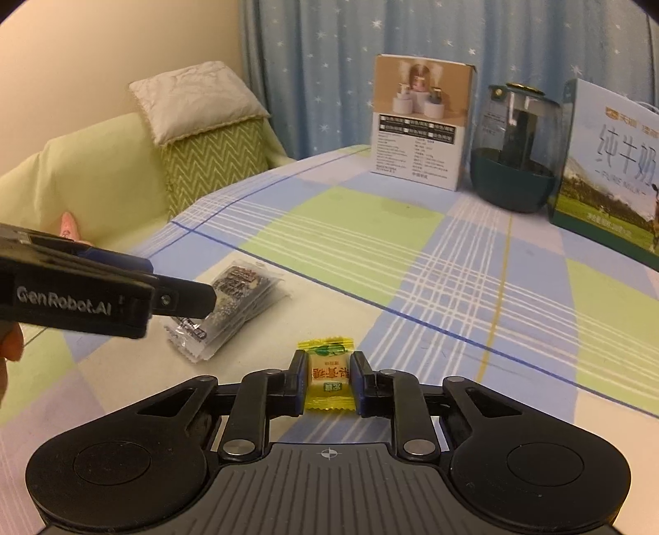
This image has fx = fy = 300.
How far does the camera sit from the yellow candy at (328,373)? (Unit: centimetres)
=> 13.9
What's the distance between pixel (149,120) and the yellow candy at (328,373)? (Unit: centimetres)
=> 112.3
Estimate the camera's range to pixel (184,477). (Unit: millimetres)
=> 45
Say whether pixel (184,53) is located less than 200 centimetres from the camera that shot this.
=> yep
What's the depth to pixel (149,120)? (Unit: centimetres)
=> 84.2
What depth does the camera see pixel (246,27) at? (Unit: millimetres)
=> 1028
